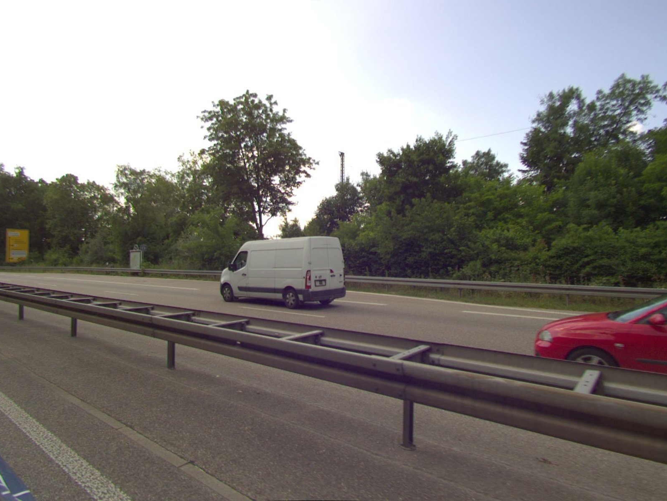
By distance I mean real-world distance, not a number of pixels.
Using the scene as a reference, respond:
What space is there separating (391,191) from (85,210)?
51.6m

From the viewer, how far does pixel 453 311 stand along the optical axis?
45.4ft

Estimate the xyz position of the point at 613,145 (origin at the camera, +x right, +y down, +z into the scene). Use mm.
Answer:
(20650, -7514, 31493)

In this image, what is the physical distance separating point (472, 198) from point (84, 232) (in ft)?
240

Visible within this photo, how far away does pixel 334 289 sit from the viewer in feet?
42.5

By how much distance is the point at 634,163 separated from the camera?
92.2ft

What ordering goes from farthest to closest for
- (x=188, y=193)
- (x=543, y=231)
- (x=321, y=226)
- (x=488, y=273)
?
(x=188, y=193)
(x=321, y=226)
(x=543, y=231)
(x=488, y=273)

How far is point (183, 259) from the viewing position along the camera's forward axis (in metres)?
40.0

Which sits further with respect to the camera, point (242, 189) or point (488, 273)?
point (242, 189)

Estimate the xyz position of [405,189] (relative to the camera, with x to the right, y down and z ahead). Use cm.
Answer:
(581, -479, 3370)

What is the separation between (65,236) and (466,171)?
58.4 m

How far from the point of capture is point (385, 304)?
622 inches

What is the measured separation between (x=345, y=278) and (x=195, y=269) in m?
24.1

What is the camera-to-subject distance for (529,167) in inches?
1515

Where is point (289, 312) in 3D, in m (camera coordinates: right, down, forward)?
(-1.47, 2.02, 13.93)

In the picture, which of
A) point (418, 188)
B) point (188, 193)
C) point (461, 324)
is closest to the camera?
point (461, 324)

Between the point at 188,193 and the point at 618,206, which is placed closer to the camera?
the point at 618,206

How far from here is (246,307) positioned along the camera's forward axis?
49.9 ft

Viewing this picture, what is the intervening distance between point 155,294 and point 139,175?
31.1 meters

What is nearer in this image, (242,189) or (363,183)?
(242,189)

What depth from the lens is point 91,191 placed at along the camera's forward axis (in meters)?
68.0

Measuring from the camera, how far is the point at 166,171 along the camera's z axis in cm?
7510

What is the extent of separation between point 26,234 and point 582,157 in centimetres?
7816
